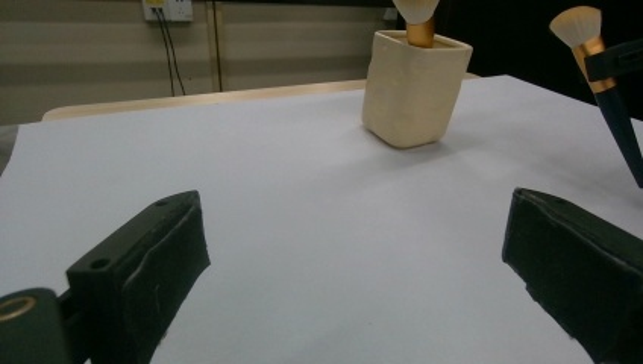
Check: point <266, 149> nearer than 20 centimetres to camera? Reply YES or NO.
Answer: NO.
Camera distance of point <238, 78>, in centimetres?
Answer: 153.6
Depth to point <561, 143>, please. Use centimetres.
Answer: 42.1
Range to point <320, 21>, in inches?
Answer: 62.7
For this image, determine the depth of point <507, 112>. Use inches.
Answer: 19.5
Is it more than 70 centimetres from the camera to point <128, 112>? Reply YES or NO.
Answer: NO.
